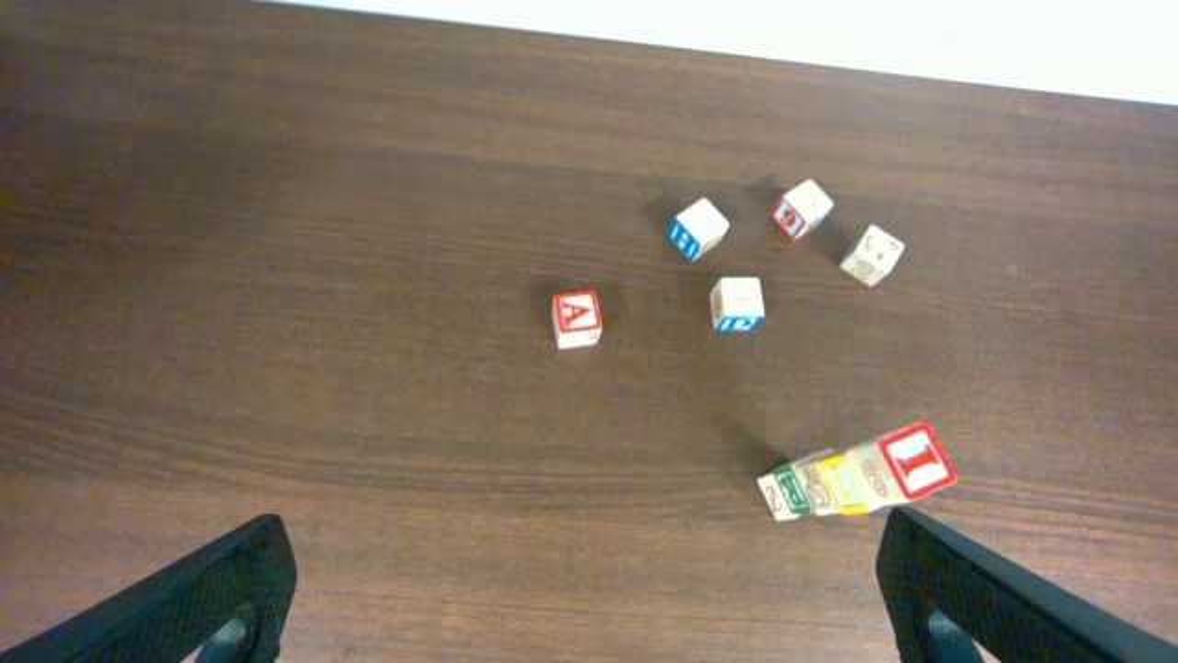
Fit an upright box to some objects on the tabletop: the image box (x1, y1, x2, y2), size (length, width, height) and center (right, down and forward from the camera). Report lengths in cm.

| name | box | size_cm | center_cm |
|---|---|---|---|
| white letter cube | [552, 291, 602, 350] | [3.3, 3.3, 3.1] | [-1.0, -0.6, 43.1] |
| white letter cube | [710, 276, 764, 333] | [3.3, 3.3, 3.1] | [10.8, -1.8, 44.7] |
| white letter cube | [668, 199, 729, 263] | [3.5, 3.4, 3.1] | [8.4, -7.5, 46.7] |
| white letter cube | [841, 225, 904, 287] | [3.3, 3.2, 3.2] | [22.3, -5.8, 47.3] |
| white letter cube | [771, 180, 834, 241] | [3.4, 3.2, 3.1] | [17.1, -9.6, 48.4] |

